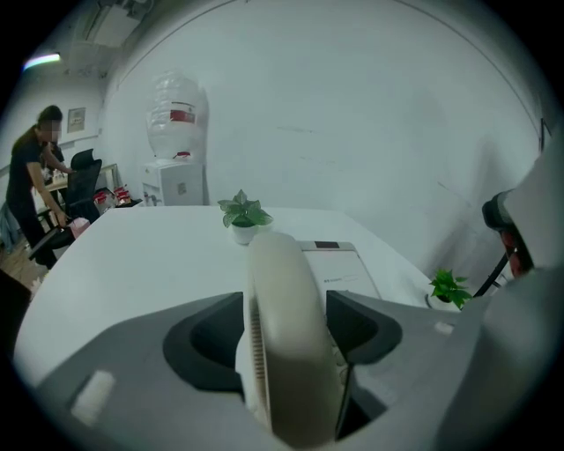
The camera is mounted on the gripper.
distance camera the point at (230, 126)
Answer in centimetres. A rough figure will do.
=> Maybe 56 cm.
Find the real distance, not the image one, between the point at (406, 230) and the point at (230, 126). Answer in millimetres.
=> Roughly 1037 mm.
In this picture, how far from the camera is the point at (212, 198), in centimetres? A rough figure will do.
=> Looks like 78 cm.
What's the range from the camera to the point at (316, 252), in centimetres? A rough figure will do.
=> Around 16 cm.
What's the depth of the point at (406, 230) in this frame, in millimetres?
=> Around 524 mm.
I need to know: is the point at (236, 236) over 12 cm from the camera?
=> Yes.
